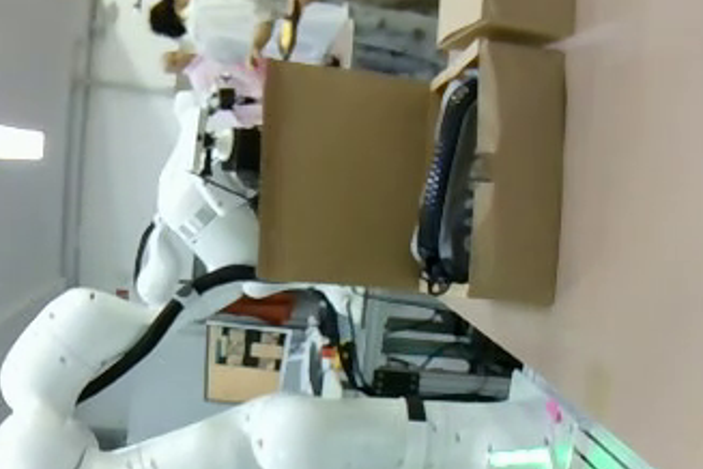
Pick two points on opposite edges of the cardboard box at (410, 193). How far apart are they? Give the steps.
True size ≈ 25.2 cm
Edges: (405, 289), (416, 83)
Size in pixels = √((416 - 405)² + (289 - 83)²) = 206 px
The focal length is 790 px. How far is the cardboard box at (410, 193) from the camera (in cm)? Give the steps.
Distance = focal length · true size / size in pixels = 790 · 25.2 / 206 = 96.6 cm
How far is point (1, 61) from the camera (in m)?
4.063
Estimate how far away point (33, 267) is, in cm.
505.9
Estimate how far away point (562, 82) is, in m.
0.687
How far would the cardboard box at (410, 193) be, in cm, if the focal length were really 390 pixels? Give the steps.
Distance = focal length · true size / size in pixels = 390 · 25.2 / 206 = 47.7 cm
